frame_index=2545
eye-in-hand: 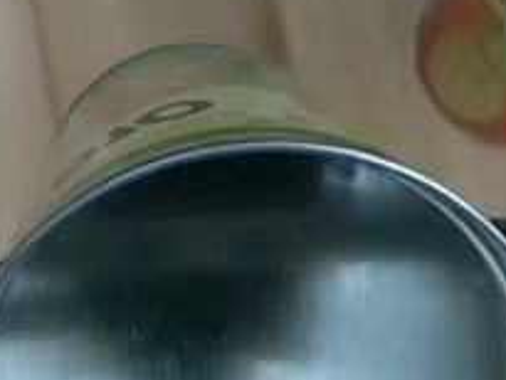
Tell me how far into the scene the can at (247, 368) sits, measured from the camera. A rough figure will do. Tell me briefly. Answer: Close to 10 centimeters.
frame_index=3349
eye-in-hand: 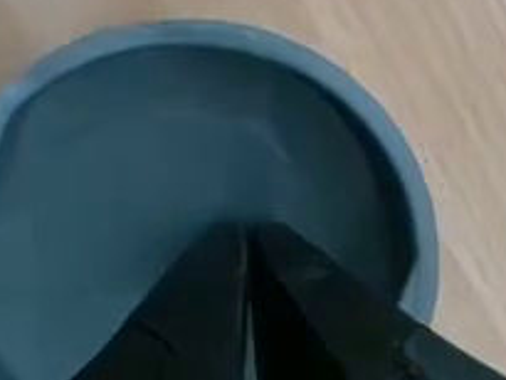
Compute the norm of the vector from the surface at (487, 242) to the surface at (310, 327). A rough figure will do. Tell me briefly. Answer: About 10 centimeters apart.
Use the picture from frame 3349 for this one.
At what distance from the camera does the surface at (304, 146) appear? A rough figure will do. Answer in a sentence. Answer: It's 13 centimeters away.
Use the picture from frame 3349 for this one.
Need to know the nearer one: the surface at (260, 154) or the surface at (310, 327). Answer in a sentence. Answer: The surface at (310, 327) is closest.
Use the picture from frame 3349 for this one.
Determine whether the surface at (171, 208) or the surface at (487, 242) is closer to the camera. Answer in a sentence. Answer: The surface at (171, 208) is in front.
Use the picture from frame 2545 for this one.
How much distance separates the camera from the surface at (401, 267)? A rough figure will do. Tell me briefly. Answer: Estimated at 10 centimeters.
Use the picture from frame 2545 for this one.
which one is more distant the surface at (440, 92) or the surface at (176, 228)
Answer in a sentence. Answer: The surface at (440, 92) is the farther one.
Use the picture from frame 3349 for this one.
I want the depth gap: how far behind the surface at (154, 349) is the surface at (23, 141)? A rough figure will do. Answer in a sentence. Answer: Depth difference is 5 centimeters.
